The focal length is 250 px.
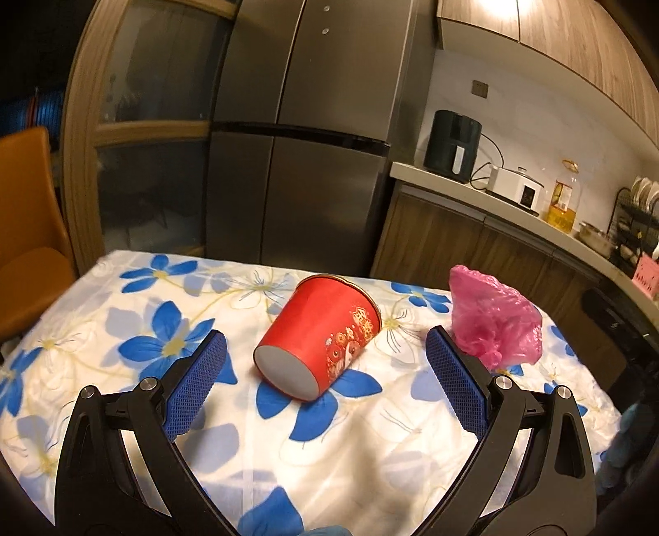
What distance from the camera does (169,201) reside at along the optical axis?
0.894 meters

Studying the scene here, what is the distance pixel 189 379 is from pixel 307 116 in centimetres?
75.9

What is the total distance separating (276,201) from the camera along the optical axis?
814 millimetres

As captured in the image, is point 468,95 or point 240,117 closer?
point 240,117

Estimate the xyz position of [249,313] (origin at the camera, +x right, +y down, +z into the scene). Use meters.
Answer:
(-0.075, 0.049, 0.232)

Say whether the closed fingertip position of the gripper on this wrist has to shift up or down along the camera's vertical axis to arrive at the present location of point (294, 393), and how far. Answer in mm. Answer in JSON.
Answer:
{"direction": "down", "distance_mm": 55}

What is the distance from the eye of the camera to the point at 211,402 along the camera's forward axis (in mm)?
136

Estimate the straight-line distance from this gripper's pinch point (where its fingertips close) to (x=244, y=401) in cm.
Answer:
8.3

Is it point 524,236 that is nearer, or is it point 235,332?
point 235,332

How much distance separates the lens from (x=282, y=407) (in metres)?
0.150

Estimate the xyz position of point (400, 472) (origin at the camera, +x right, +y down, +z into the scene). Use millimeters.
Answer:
(47, 136, 114)

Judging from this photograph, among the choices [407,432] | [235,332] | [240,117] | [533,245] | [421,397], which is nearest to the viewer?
[407,432]

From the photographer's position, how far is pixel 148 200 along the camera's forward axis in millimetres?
789

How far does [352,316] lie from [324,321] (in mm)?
24

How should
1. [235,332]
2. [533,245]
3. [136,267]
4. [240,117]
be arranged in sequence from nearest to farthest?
[235,332]
[136,267]
[533,245]
[240,117]

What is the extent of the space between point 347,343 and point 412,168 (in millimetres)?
691

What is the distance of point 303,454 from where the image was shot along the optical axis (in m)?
0.120

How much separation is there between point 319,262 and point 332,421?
68.8 centimetres

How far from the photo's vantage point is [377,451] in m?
0.129

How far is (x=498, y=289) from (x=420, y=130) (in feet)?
3.944

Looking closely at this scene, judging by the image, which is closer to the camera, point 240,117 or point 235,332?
point 235,332

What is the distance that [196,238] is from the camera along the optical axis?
1.128 m

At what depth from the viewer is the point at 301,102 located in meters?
0.651

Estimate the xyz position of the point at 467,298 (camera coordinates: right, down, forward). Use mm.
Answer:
(124, 32, 195)

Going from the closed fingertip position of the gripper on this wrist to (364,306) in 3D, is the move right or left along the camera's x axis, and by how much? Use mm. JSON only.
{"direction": "right", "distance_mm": 29}

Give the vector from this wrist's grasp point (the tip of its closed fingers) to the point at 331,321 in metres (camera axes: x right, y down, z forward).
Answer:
(0.004, 0.004, 0.034)
